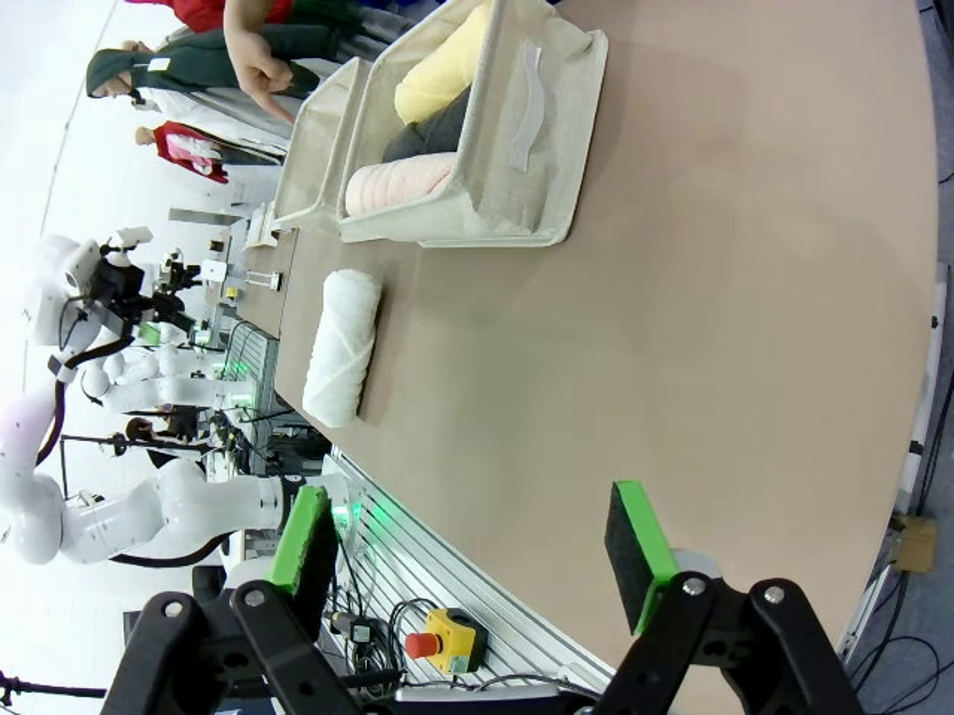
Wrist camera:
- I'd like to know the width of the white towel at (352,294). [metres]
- About 0.078 m.
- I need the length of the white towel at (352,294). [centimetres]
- About 21.8 cm.
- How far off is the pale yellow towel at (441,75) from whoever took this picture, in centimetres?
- About 48.7 cm.
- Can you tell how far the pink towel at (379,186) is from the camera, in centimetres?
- About 52.4 cm.
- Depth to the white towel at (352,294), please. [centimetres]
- About 69.7 cm.
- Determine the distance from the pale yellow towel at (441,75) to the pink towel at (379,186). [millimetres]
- About 132 mm.
